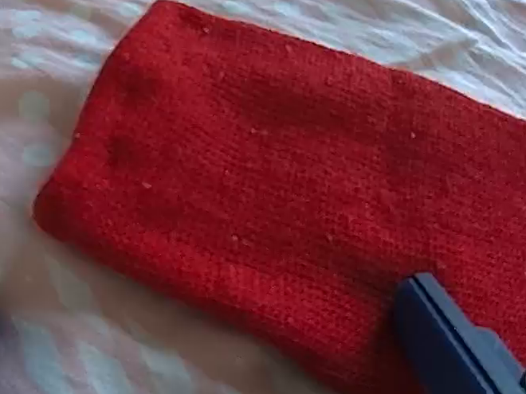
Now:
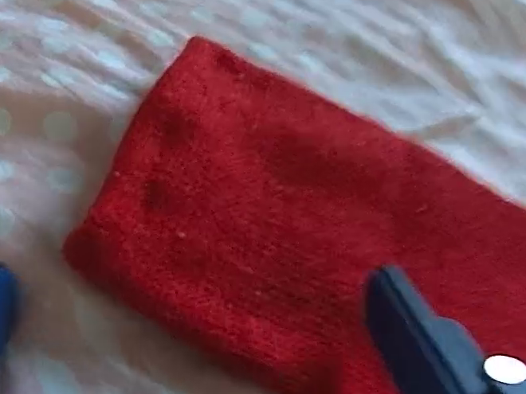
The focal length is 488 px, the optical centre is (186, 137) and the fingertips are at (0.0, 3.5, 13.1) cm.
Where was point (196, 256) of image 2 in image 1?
[165, 206]
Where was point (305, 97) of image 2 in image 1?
[277, 41]
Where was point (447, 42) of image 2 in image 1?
out of view
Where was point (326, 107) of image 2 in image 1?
[299, 47]
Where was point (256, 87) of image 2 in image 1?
[223, 39]
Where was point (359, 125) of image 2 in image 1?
[338, 60]
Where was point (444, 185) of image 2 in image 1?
[438, 111]
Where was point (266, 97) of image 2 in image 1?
[234, 46]
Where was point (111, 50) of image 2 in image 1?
[83, 28]
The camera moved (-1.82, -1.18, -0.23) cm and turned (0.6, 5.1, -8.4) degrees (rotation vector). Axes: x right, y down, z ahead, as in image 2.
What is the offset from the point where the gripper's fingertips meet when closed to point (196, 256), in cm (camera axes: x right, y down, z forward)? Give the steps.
Match in image 1: (165, 206)
Lens distortion: small
Corrected for the turn = (165, 206) rotated by (-0.6, -5.1, 8.4) degrees = (111, 205)
Shift in x = 111 - 196 = -85 px
Pixels from centre = 111 - 186 = -75 px
Depth = (focal length * move right - pixels from centre * move ahead) / shift = (488 * (-1.82) - (-75) * (-0.23)) / (-85) = (-888.16 - 17.25) / (-85) = -905.41 / (-85) = 10.7 cm
Right of the camera = (x - centre x) * depth / focal length = (196 - 186) * 10.7 / 488 = 0.2 cm
Down from the camera = (y - centre y) * depth / focal length = (256 - 137) * 10.7 / 488 = 2.6 cm
Offset = (right, down, depth) - fingertips = (0.2, 2.6, 10.7) - (0.0, 3.5, 13.1) = (0.2, -0.9, -2.4) cm
Is that point where the fingertips would close? maybe
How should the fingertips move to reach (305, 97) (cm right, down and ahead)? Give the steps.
Match in image 1: (277, 41)
Lens distortion: small
Corrected for the turn = (277, 41) rotated by (-0.6, -5.1, 8.4) degrees = (245, 58)
Shift in x = 245 - 305 = -60 px
Pixels from centre = 245 - 186 = 59 px
Depth = (focal length * move right - pixels from centre * move ahead) / shift = (488 * (-1.82) - 59 * (-0.23)) / (-60) = (-888.16 - (-13.57)) / (-60) = -874.59 / (-60) = 14.6 cm
Right of the camera = (x - centre x) * depth / focal length = (305 - 186) * 14.6 / 488 = 3.6 cm
Down from the camera = (y - centre y) * depth / focal length = (97 - 137) * 14.6 / 488 = -1.2 cm
Offset = (right, down, depth) - fingertips = (3.6, -1.2, 14.6) - (0.0, 3.5, 13.1) = (3.6, -4.7, 1.5) cm
Is that point where the fingertips would close? no
